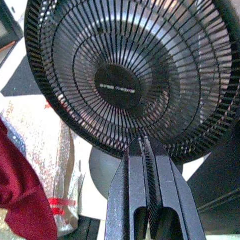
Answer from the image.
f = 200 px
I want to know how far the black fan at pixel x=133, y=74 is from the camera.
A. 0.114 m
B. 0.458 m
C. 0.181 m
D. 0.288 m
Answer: D. 0.288 m
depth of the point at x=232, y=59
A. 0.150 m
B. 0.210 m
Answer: B. 0.210 m
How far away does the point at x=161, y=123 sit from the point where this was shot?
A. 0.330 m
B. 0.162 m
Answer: A. 0.330 m
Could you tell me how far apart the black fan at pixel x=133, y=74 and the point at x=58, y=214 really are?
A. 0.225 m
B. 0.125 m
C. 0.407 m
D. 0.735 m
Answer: C. 0.407 m
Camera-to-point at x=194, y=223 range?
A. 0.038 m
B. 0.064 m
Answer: B. 0.064 m
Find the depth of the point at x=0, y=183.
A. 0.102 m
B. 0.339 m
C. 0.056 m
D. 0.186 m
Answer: B. 0.339 m
